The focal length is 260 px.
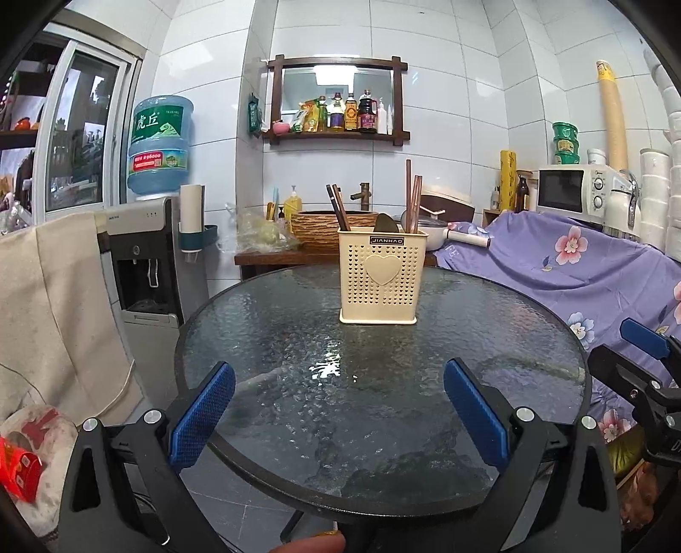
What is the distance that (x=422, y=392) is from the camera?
27.9 cm

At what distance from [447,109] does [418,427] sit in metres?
1.591

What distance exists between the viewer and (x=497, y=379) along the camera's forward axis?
28.4 cm

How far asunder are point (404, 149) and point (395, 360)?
1.276 metres

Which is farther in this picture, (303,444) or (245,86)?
(245,86)

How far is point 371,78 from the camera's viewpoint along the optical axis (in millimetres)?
1116

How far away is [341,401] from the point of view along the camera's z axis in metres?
0.268

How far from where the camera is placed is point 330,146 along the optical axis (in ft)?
4.089

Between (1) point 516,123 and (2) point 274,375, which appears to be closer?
(2) point 274,375

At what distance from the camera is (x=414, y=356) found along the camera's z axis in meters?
0.350

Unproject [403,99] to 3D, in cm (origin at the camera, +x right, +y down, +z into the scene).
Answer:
(35.3, -104.2, 115.3)

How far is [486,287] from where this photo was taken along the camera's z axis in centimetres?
62.3

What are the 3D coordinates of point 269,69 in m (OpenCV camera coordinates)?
(-0.397, -1.223, 1.048)

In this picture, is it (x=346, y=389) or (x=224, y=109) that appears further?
(x=224, y=109)

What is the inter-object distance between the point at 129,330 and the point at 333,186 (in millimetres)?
990

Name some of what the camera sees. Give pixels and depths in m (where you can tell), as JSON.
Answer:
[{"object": "round dark glass table", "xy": [297, 408]}, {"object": "basket", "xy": [317, 227], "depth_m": 0.981}, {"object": "microwave", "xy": [570, 189]}, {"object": "cream perforated utensil holder", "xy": [378, 277], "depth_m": 0.410}, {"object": "water dispenser", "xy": [144, 259]}, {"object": "purple floral cloth", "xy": [574, 272]}]

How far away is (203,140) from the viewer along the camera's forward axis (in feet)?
2.794

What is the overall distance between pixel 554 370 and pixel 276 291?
1.886 ft
